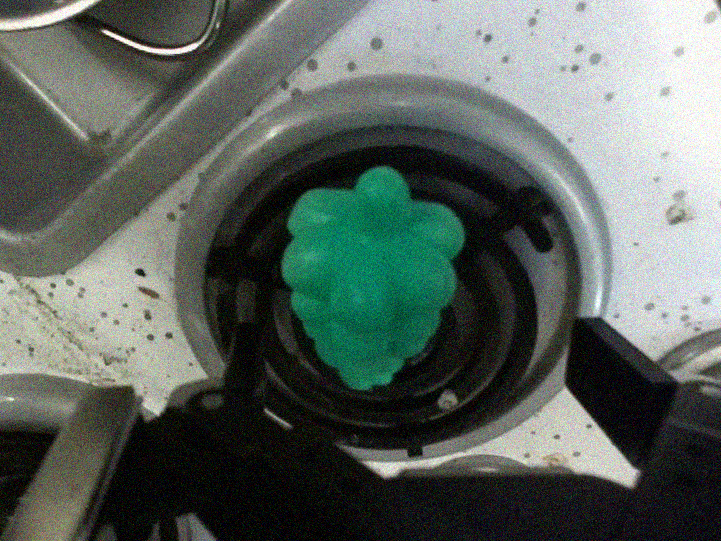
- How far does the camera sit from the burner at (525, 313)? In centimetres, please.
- 16.3 centimeters.
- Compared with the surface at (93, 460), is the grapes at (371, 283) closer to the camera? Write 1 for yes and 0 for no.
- 0
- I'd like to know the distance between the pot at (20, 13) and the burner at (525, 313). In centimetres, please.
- 16.5 centimeters.
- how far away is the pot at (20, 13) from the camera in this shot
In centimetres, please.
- 15.8 centimeters.
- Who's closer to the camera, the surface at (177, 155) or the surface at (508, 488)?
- The surface at (508, 488).
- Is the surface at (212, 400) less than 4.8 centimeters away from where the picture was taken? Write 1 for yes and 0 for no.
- 0
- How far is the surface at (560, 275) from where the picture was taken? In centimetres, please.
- 16.4 centimeters.
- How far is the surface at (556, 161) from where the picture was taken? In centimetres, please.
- 15.3 centimeters.
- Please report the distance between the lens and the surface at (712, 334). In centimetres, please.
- 18.5 centimeters.
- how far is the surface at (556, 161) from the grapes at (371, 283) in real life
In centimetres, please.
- 6.9 centimeters.
